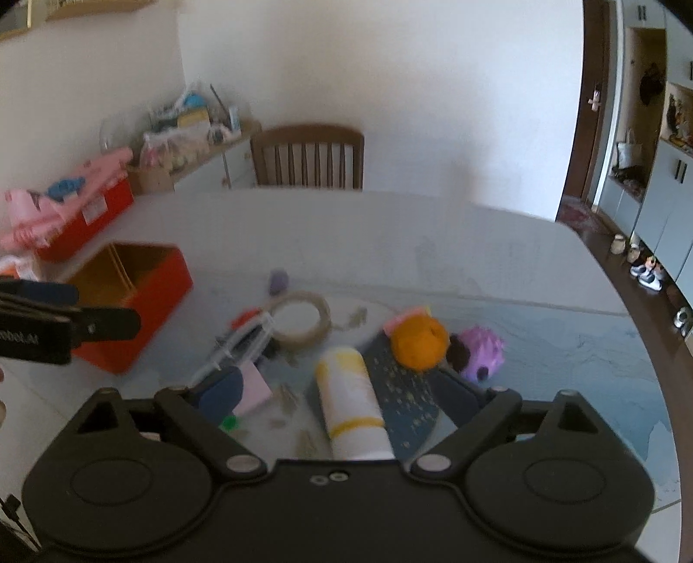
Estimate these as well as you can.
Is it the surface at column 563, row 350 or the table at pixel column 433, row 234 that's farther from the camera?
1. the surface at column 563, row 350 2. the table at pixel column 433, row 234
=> 2. the table at pixel column 433, row 234
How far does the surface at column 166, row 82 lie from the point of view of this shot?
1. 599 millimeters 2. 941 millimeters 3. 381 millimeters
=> 2. 941 millimeters
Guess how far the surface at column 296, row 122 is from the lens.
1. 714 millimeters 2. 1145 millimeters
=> 2. 1145 millimeters
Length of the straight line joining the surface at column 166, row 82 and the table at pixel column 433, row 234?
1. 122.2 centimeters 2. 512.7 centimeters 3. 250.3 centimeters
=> 1. 122.2 centimeters
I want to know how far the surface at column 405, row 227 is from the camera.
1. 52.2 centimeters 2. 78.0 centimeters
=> 1. 52.2 centimeters
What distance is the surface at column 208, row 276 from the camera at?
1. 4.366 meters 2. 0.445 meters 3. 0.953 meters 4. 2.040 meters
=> 2. 0.445 meters
